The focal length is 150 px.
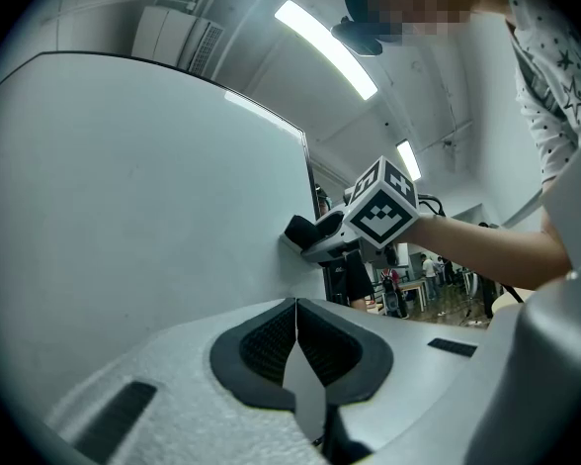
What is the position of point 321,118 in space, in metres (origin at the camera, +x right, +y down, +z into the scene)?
(0.461, -1.714, 1.865)

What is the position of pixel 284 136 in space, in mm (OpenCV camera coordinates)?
(-21, -301, 414)

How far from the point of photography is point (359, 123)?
1914mm

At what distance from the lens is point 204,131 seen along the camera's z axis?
0.24m

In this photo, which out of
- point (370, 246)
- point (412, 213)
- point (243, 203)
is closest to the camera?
point (412, 213)

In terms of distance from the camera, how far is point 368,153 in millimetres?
2505

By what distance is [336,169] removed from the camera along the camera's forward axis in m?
2.89

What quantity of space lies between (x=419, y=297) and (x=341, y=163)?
424.9cm

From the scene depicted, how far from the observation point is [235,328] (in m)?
0.06

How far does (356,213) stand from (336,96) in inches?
91.45

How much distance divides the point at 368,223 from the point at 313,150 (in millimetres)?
2745

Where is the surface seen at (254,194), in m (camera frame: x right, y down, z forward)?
(-0.069, -0.072, 0.275)

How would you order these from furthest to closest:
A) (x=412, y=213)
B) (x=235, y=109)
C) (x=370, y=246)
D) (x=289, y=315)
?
(x=235, y=109)
(x=370, y=246)
(x=412, y=213)
(x=289, y=315)

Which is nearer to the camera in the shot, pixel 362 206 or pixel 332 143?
pixel 362 206

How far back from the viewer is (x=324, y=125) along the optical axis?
1.98 m

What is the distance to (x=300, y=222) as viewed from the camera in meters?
0.25

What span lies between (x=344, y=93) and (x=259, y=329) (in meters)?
2.46

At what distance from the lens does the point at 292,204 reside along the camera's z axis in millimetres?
333

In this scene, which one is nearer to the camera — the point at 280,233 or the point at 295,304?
the point at 295,304

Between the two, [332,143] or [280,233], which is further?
[332,143]

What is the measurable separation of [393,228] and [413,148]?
11.157 feet

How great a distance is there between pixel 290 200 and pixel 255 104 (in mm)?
367

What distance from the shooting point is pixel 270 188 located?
0.30 meters
